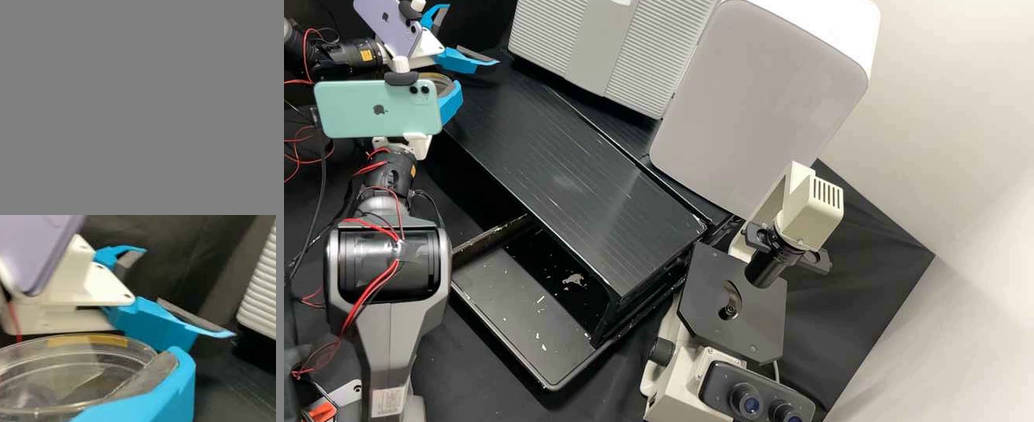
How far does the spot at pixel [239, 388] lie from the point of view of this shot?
The camera is 350mm from the spot at pixel [239, 388].
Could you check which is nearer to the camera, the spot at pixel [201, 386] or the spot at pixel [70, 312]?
Closer: the spot at pixel [70, 312]
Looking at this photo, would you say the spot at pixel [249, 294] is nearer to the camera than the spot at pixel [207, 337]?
no
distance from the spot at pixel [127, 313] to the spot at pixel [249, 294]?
Roughly 161mm in a straight line.
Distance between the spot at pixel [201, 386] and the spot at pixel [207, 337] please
50mm
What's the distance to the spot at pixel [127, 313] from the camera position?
The spot at pixel [127, 313] sits about 288mm away.
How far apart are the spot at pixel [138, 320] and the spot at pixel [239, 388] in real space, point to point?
It's about 132mm.
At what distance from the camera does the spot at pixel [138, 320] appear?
Roughly 294mm from the viewpoint.
